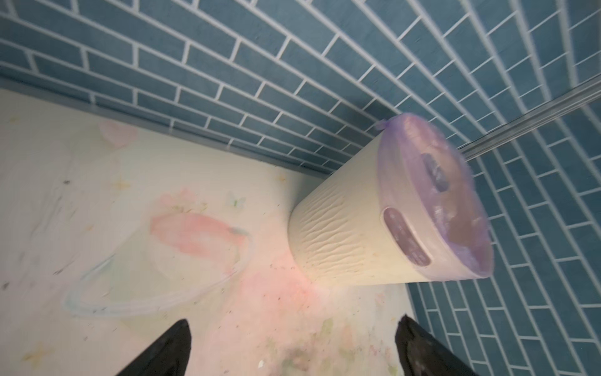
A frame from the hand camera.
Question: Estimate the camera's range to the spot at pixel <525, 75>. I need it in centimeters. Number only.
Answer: 42.9

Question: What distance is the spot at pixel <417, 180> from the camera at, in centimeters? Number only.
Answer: 25.8

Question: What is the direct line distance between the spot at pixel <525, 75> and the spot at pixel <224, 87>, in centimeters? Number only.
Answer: 60.0

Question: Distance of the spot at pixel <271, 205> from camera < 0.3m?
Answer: No

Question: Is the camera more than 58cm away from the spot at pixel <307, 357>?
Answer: No

